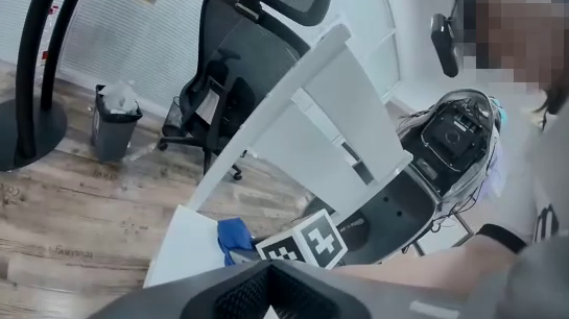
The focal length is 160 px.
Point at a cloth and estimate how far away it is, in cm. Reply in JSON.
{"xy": [236, 236], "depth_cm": 29.1}
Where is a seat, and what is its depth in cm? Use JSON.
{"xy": [181, 248], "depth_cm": 24.8}
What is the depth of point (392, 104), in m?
2.08
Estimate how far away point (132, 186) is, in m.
0.63
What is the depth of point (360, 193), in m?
0.37
